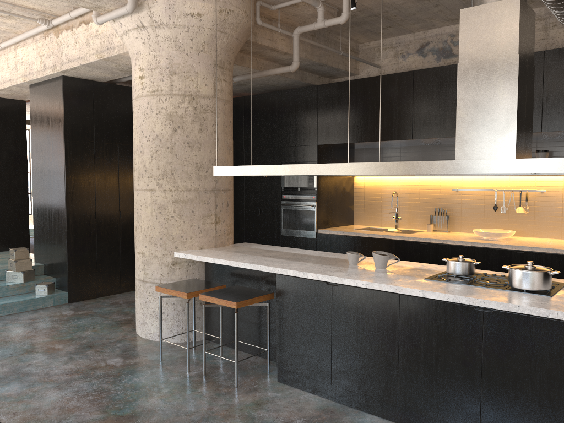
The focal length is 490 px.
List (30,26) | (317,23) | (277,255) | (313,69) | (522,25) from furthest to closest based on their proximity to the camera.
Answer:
(313,69) > (30,26) > (317,23) > (277,255) > (522,25)

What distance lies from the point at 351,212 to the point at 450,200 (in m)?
1.59

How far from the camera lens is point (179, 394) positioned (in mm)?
3787

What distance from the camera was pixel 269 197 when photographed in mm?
7650

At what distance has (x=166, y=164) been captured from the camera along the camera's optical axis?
489 cm

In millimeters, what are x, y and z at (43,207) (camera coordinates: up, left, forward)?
(50, 3359, 6888)

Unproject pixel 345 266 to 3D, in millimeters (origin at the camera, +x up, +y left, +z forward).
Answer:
(-453, -526, 4039)

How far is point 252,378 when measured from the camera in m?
4.10

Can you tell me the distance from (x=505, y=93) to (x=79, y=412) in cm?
360

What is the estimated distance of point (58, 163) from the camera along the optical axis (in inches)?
258

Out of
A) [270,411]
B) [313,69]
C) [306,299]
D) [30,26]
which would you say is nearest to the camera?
[270,411]

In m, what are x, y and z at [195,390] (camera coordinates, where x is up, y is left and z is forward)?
(-1.41, 0.68, 3.85)

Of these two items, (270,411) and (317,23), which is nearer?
(270,411)

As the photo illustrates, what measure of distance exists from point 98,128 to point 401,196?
4.47m

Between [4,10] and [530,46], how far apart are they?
569 centimetres

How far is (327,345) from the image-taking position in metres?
3.66

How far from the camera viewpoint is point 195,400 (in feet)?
12.1

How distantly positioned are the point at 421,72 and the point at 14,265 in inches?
226

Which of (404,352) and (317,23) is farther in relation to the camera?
(317,23)

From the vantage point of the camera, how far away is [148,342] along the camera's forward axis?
5.00 m

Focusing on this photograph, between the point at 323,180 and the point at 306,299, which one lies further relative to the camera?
the point at 323,180

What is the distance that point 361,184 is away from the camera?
7.73m

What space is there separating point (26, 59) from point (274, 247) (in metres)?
4.51
